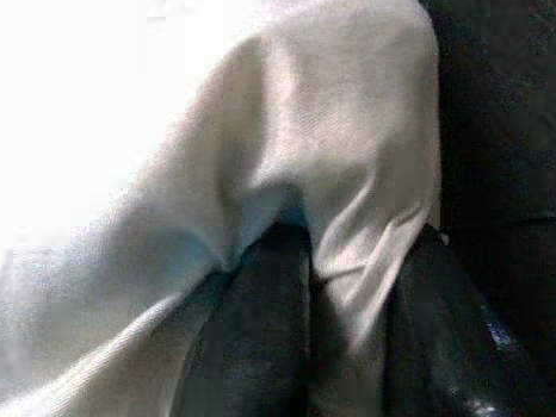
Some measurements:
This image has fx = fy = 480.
Depth estimate for pixel (179, 219), please. No need to be exact.
Answer:
Roughly 74 millimetres.
What is the depth value of pixel (431, 303)? No need to be exact.
Answer:
Roughly 64 millimetres.
Give the depth of pixel (278, 112) relative to the camera. No need to be exact.
Answer:
Roughly 75 millimetres.
